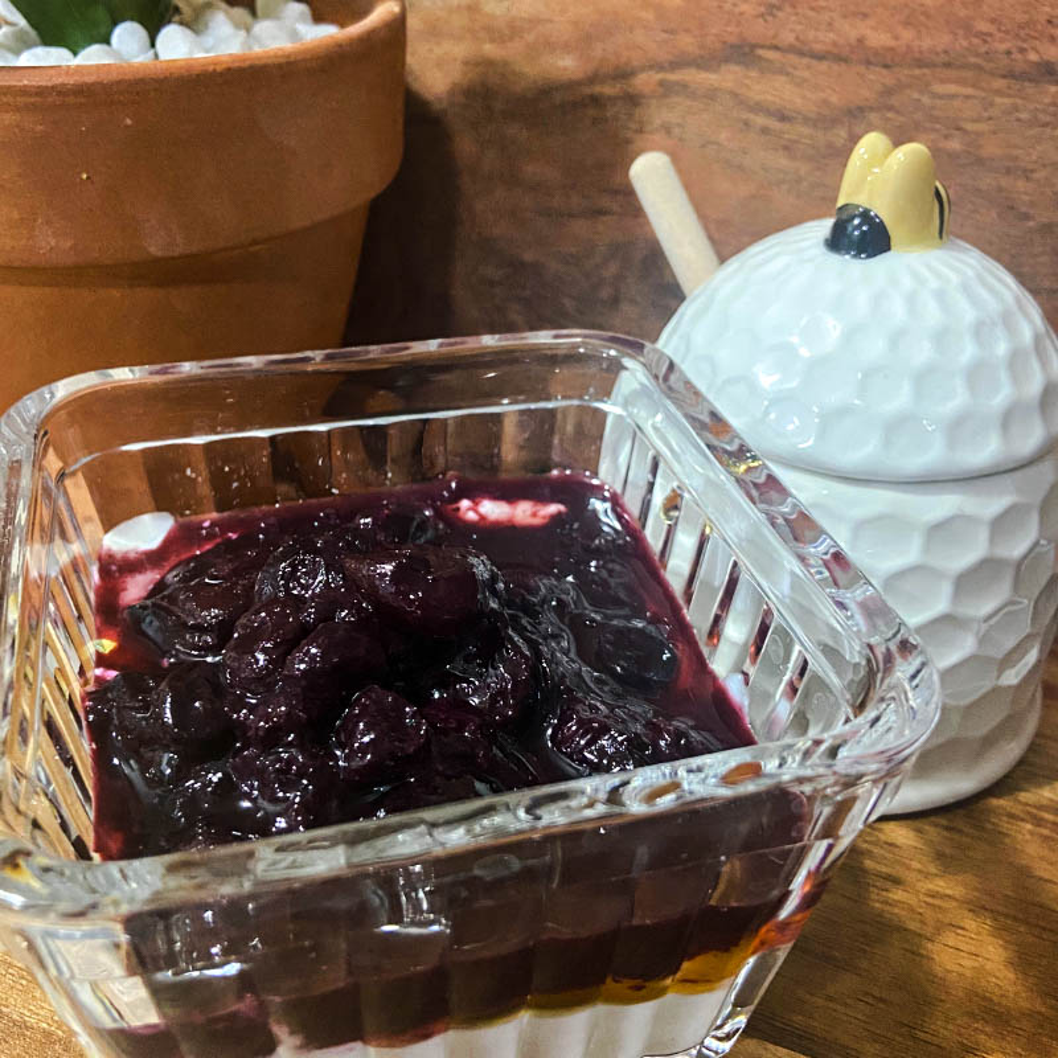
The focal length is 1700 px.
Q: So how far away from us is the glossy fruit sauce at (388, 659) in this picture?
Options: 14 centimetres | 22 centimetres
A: 22 centimetres
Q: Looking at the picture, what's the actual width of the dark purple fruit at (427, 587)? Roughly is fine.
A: 1 centimetre
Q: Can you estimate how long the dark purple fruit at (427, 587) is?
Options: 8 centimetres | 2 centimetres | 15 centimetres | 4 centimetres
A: 2 centimetres
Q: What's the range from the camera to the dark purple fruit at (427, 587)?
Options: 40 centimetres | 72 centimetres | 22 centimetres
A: 22 centimetres
